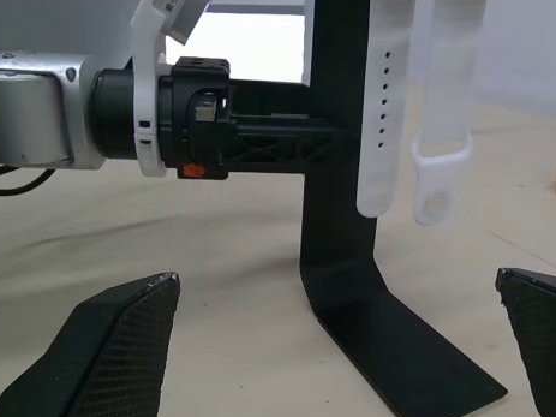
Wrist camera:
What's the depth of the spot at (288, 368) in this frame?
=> 22.7 cm
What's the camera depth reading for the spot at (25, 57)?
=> 24.1 cm
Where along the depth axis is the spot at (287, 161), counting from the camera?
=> 23.9 cm
